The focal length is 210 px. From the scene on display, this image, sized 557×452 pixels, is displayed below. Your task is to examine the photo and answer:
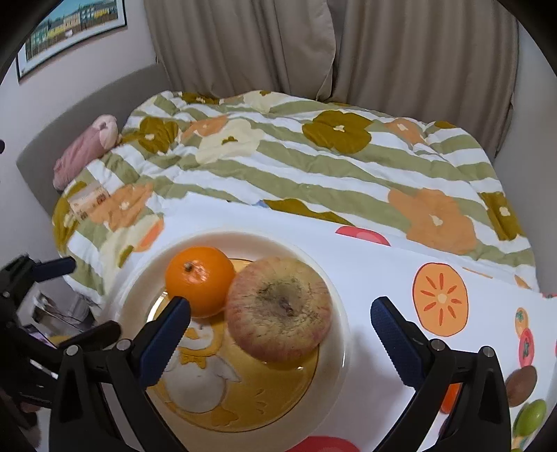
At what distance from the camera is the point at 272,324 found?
0.365ft

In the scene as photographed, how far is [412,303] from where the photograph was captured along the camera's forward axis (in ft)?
0.563

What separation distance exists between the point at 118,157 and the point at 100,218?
0.294m

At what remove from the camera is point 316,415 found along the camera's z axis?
10.2 cm

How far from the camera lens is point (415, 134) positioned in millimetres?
706

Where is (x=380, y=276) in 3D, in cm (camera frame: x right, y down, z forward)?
(10.1, 3.9, 19.3)

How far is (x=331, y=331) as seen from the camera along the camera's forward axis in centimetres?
14.2

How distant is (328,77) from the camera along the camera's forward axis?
74.4 centimetres

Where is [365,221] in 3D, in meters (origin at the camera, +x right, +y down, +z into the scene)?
(0.195, -0.036, 0.457)

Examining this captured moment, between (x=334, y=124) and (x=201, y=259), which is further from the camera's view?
(x=334, y=124)

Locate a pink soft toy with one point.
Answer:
(87, 150)

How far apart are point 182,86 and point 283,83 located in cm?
72.7

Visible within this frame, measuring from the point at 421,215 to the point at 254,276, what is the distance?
50.7cm

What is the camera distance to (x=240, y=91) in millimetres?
1069

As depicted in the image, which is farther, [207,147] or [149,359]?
[207,147]

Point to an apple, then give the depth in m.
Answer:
(279, 309), 0.116 m

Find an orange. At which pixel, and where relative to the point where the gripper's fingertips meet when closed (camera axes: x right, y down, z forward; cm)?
(199, 280), offset (-5.9, -0.6, 1.7)

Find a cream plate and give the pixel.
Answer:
[334, 299]

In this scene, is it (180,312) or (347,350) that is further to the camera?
(347,350)

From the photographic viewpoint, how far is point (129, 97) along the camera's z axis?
77.2 centimetres

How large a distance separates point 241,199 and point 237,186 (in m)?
0.054
